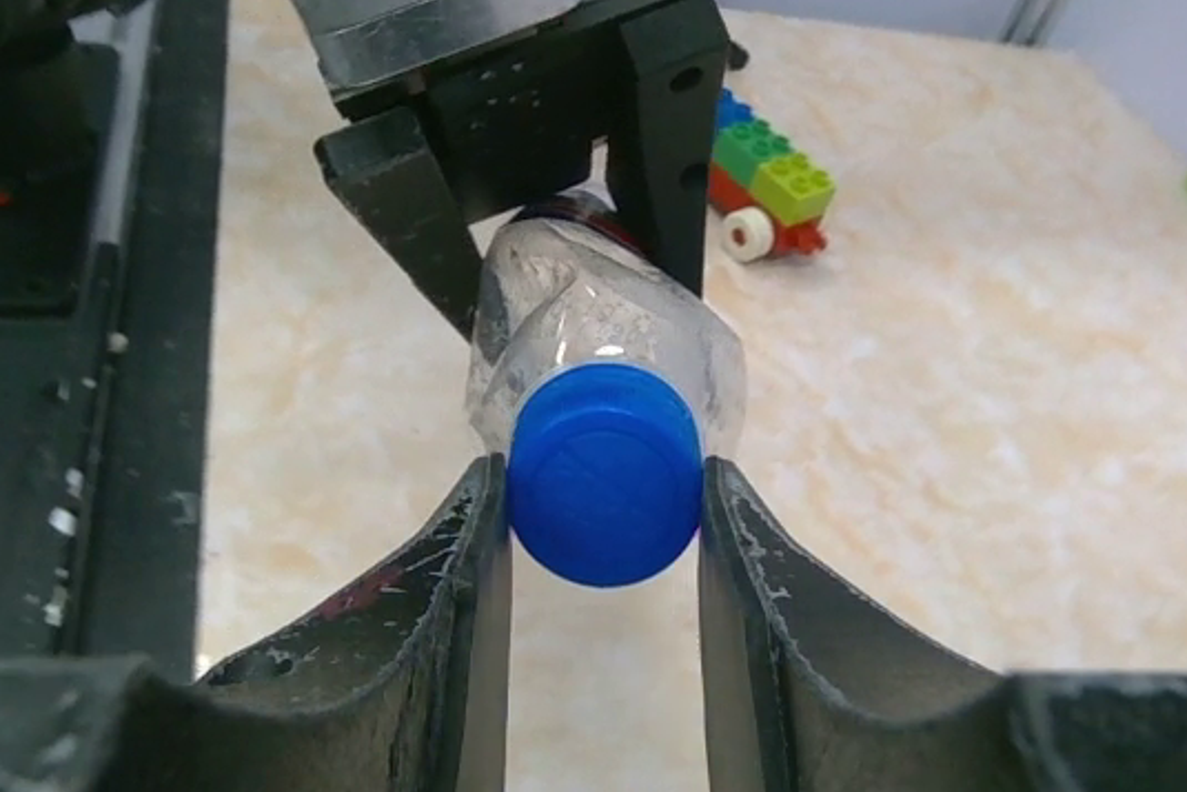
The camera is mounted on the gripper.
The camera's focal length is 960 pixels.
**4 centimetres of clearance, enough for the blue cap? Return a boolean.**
true

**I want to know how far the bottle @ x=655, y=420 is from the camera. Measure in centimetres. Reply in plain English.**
Looks like 13.9 centimetres.

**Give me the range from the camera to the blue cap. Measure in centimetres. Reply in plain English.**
13.8 centimetres or so.

